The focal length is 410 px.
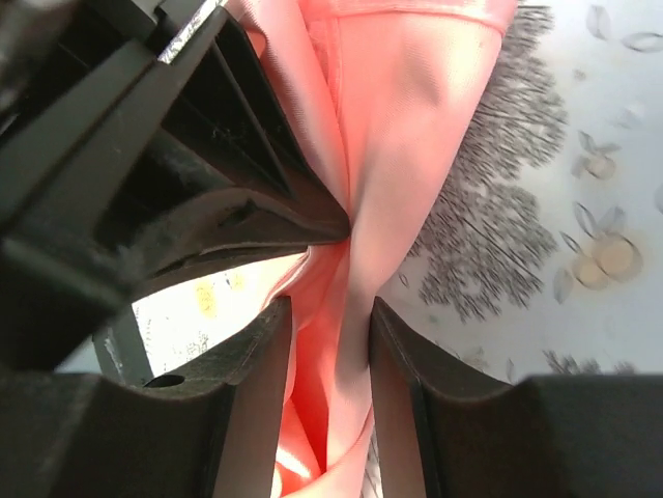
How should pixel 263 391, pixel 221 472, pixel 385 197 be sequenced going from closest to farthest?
pixel 221 472, pixel 263 391, pixel 385 197

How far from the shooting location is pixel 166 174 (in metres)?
0.066

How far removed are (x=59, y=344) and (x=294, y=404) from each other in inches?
5.86

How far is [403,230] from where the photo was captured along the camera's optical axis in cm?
14.2

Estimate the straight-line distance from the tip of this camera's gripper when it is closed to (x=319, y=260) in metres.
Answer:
0.018

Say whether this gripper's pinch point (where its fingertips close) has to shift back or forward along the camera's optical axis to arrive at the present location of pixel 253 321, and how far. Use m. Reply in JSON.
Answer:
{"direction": "back", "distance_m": 0.035}

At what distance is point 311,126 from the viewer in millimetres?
139

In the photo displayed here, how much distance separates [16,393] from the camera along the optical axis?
0.033 m

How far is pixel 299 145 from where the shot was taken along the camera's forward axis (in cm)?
14.1

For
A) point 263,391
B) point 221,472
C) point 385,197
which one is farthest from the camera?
point 385,197

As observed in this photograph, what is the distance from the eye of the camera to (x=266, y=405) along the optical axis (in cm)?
9.5

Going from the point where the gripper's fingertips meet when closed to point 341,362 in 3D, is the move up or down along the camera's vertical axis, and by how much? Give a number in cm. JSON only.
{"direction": "down", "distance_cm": 2.3}

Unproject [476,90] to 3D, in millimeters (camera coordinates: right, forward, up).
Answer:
(42, 119, 48)

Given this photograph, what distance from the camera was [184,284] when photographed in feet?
0.875

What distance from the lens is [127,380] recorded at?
36.9 centimetres

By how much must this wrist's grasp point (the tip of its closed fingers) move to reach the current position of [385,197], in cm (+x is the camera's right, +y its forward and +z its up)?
(2.0, -1.0, 3.8)

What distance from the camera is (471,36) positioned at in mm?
115

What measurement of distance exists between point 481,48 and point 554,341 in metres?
0.088

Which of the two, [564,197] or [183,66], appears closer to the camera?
[183,66]

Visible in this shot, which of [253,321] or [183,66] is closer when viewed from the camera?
[183,66]

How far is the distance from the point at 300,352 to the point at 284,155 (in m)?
0.086

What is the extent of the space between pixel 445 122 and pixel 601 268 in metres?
0.060

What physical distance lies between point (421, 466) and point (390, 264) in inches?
3.61

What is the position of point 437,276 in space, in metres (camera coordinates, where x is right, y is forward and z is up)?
(0.037, 0.143, -0.008)

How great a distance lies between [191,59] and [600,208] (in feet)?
0.350

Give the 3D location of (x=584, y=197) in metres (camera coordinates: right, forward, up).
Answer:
(0.069, 0.110, 0.015)

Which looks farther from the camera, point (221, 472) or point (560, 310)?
point (560, 310)
